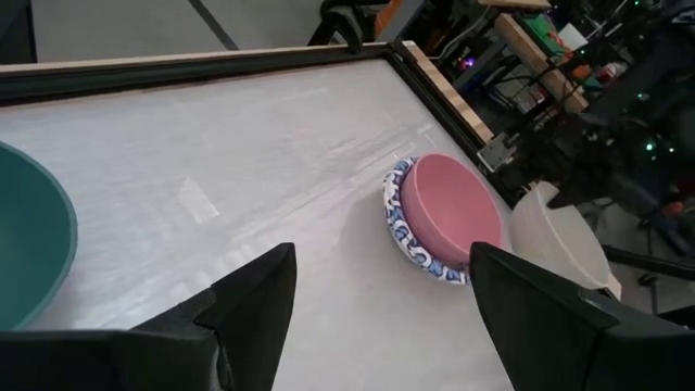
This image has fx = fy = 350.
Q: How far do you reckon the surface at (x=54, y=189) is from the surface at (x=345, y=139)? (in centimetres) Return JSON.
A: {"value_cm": 38.0}
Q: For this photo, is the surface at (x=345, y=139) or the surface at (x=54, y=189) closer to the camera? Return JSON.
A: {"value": "surface at (x=54, y=189)"}
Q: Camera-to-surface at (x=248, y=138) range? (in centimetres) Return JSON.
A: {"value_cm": 43.8}
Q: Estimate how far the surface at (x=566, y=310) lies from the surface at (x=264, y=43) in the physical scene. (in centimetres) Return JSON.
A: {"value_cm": 226.1}
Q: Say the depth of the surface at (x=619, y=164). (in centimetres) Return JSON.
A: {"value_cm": 44.6}
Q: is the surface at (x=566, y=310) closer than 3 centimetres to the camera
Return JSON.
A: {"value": false}
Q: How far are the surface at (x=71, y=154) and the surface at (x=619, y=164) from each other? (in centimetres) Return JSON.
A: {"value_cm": 61.0}
